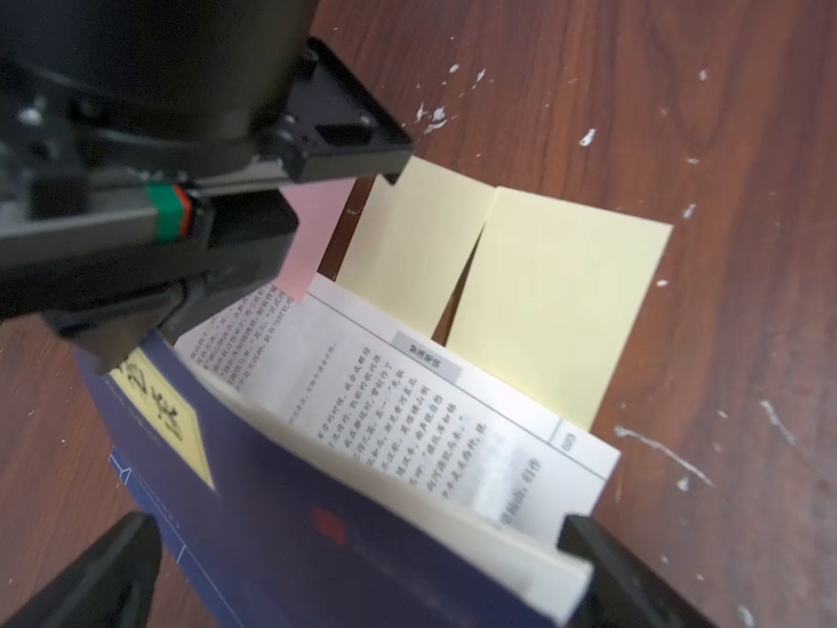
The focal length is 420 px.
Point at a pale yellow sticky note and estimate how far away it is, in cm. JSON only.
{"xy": [565, 261], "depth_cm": 15.3}
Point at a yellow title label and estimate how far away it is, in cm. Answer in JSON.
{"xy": [169, 413], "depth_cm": 11.0}
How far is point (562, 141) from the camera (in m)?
0.166
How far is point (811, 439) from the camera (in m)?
0.113
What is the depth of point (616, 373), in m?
0.136
